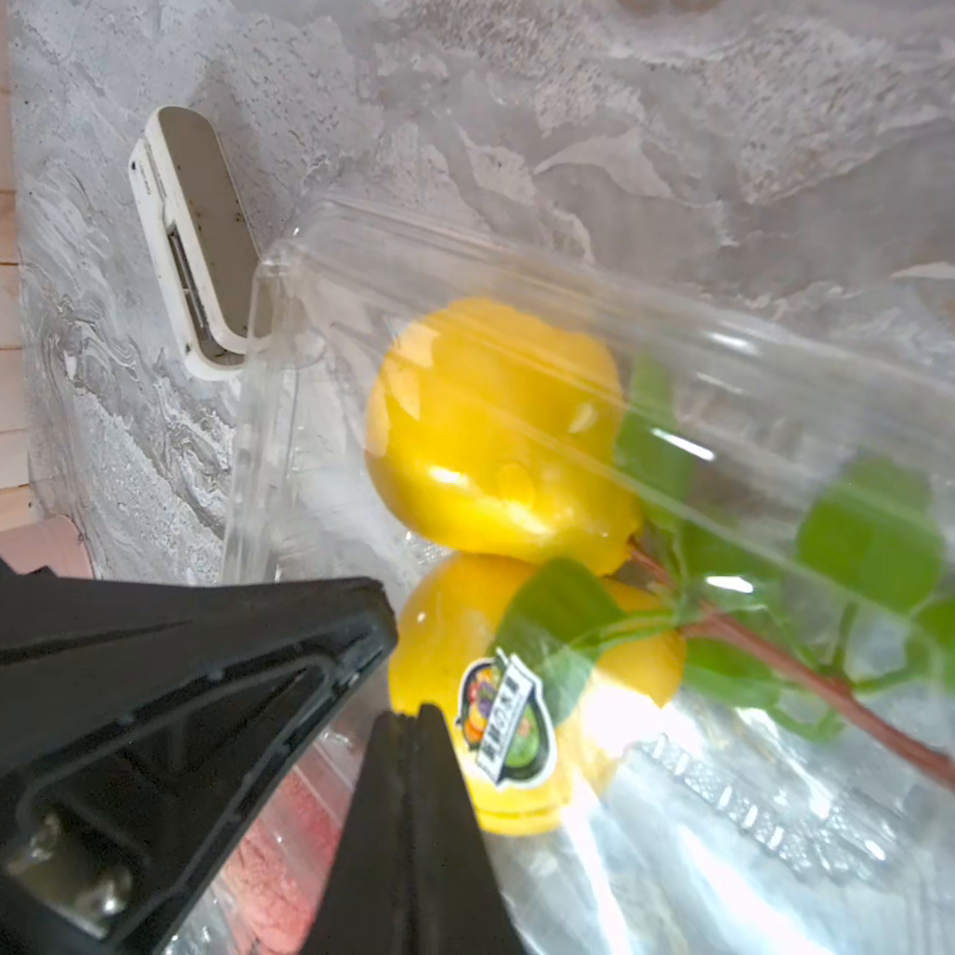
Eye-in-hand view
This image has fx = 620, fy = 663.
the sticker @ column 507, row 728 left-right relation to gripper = right
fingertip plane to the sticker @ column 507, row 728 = 14 mm
